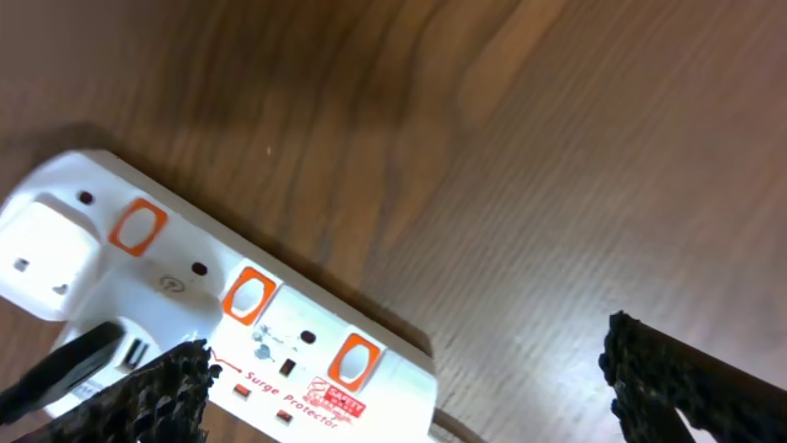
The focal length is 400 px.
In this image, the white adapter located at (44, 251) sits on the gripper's left.
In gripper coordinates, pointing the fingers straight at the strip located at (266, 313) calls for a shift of 2.1 in left and 1.5 in down.
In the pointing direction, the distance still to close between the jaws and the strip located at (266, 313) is 2.7 in.
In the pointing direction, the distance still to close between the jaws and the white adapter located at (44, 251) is 2.8 in.
